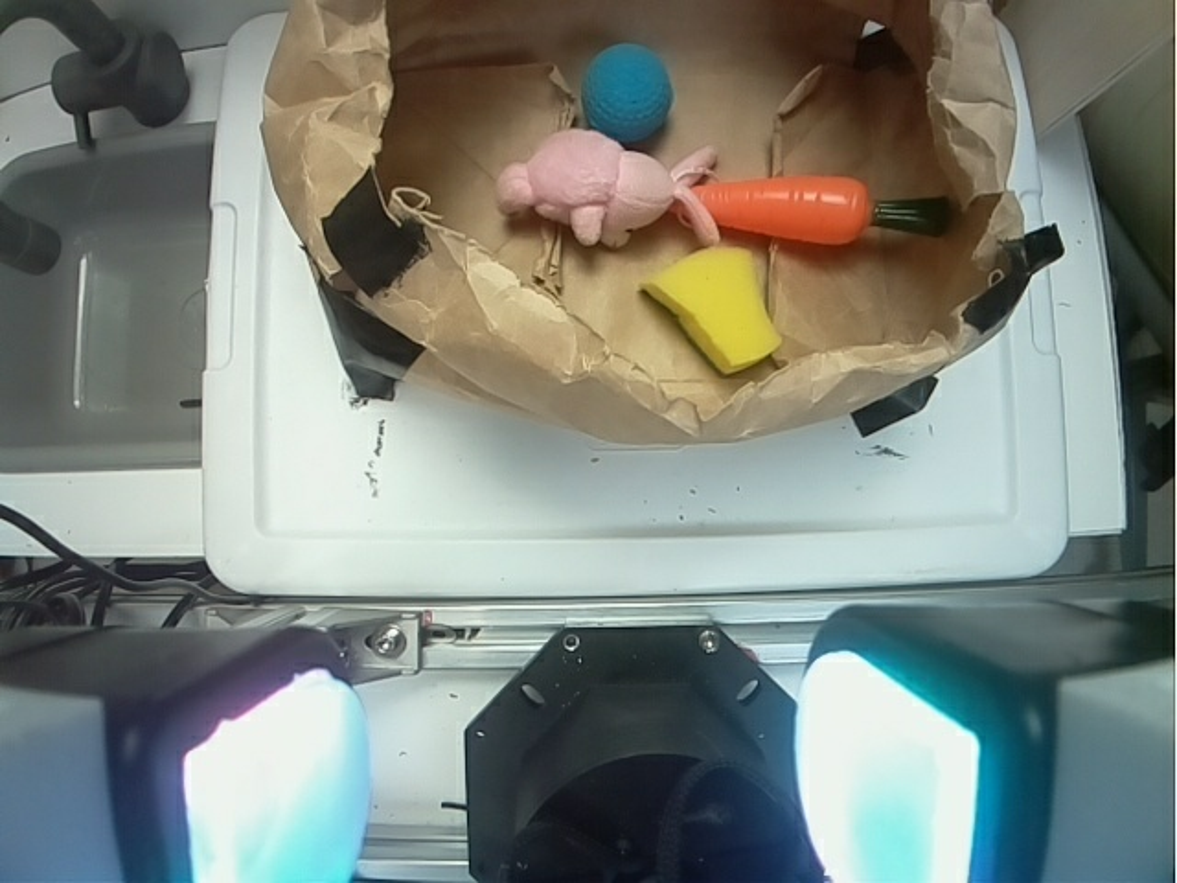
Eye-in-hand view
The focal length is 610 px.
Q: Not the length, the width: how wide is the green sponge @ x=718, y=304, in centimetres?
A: 5.7
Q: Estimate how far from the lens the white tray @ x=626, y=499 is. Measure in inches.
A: 11.1
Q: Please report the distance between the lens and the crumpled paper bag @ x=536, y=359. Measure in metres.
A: 0.165
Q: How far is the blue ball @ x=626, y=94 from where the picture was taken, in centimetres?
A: 26.1
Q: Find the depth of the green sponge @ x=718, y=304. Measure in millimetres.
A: 263
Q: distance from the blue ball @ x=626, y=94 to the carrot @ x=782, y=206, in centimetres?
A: 8.5
